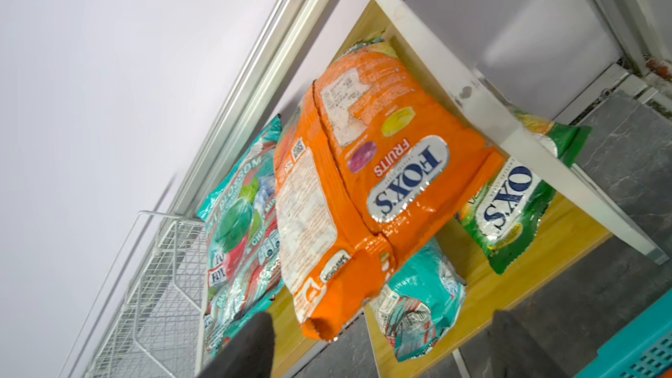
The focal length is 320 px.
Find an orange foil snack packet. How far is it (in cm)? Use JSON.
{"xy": [381, 165], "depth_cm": 14.6}
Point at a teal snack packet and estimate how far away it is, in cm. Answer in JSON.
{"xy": [416, 306], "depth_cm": 33.4}
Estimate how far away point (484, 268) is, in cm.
30.8
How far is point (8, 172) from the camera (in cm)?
29.8
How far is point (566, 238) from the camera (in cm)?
26.4
